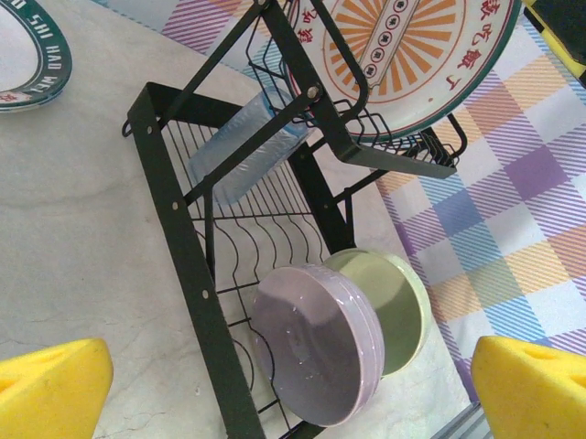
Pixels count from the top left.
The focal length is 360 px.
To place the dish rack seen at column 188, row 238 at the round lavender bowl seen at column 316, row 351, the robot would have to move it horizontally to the right in the image.
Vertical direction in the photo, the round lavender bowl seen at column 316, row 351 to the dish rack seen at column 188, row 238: up.
